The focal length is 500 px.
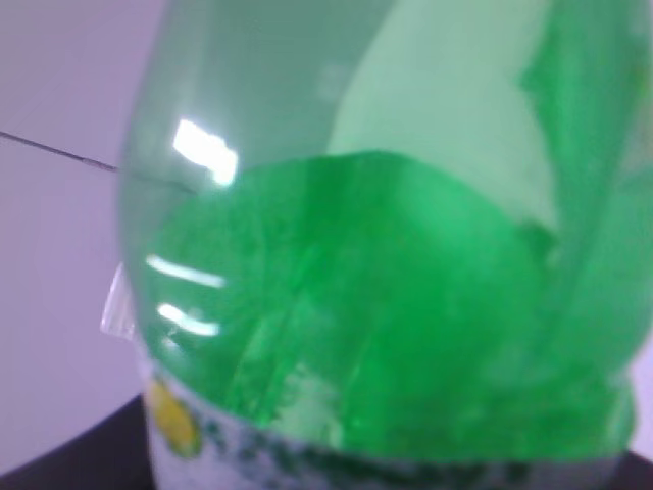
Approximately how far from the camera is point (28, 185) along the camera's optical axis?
37.5 cm

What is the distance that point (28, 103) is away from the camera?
14.27 inches

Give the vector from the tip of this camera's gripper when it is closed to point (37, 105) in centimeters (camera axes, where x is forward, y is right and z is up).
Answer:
(24.4, -21.3, 12.2)

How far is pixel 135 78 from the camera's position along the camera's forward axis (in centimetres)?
36.6

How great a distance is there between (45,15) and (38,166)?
0.11 m

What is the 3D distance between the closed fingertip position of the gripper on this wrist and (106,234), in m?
0.32

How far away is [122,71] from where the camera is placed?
0.37m

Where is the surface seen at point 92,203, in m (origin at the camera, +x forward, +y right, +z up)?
(0.380, -0.179, 0.020)

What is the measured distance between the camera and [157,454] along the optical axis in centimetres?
7.0

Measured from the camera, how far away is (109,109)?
1.219ft

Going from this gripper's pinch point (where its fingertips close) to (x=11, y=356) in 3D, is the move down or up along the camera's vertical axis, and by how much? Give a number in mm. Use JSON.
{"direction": "down", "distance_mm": 68}

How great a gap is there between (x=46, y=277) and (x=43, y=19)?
0.19 meters

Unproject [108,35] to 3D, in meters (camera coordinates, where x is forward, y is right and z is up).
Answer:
(0.361, -0.158, 0.139)

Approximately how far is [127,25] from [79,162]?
4.20 inches

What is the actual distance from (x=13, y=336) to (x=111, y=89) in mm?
209

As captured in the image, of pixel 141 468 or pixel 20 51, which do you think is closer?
pixel 141 468

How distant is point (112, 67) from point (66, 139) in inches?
2.48

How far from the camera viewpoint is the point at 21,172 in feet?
1.22

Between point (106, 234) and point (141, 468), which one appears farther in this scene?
point (106, 234)

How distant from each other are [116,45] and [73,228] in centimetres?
13.8

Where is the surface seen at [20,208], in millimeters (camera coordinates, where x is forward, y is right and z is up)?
(376, -230, 16)

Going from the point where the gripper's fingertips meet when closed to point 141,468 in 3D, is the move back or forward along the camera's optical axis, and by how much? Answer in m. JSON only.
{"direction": "back", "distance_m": 0.055}

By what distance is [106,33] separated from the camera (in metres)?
0.36

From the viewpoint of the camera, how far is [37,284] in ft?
1.27

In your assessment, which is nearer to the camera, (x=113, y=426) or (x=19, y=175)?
(x=113, y=426)
